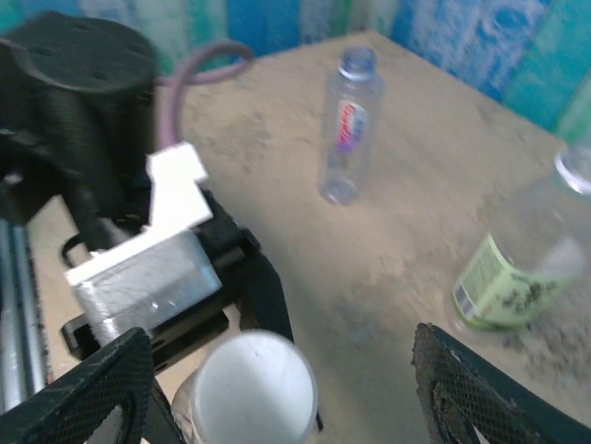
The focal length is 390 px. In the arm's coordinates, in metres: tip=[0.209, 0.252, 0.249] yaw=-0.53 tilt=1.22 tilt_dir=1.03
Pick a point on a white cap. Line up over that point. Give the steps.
White cap: pixel (255, 387)
Where the gripper would land: (281, 386)
Error right in the image: about -0.009 m
Error up in the image: about -0.001 m
Image right, in the arm's axes = (cos(yaw), sin(yaw)) = (cos(-0.53), sin(-0.53)) = (0.863, -0.506)
Image up, in the arm's axes = (-sin(yaw), cos(yaw)) = (0.506, 0.863)
Move = error right * image right + error up * image up = -0.009 * (0.863, -0.506) + (-0.001) * (0.506, 0.863) = (-0.008, 0.004) m
Target = tip + move = (0.209, 0.252) + (-0.008, 0.004) = (0.201, 0.256) m
Distance to move = sqrt((-0.008)^2 + 0.004^2) = 0.009 m
Lined up before the move (within 0.02 m)? 0.009 < 0.02, so yes
